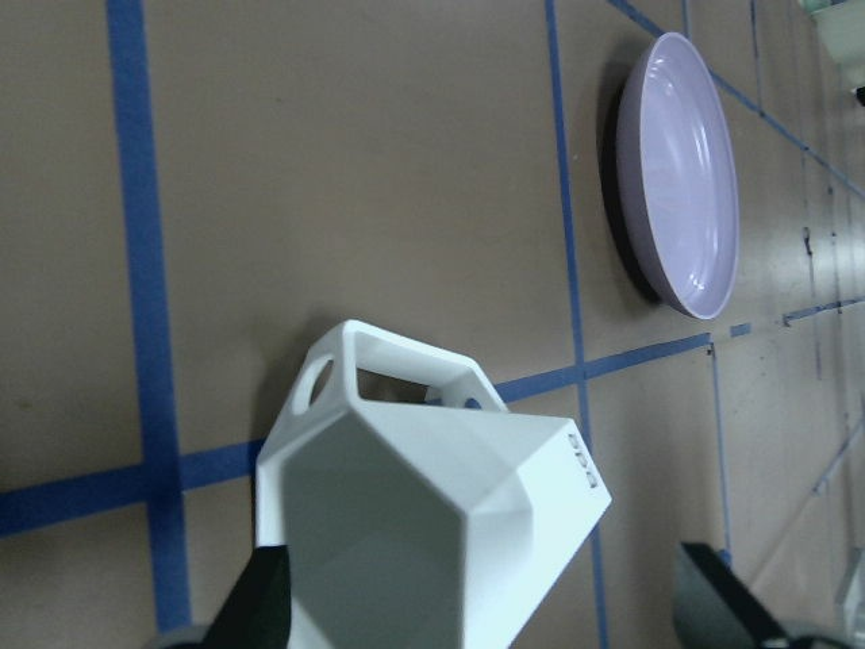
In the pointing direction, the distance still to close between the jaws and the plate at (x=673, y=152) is 0.320 meters.
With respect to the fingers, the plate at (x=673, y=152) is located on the right.
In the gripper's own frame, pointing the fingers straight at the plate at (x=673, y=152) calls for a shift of 0.163 meters right and 0.154 meters up.
